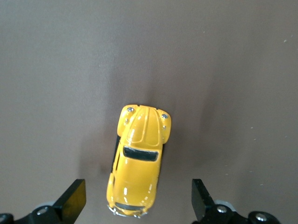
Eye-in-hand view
[INFO] distance, fingertips to the car seen at (138,159): 2.8 cm.
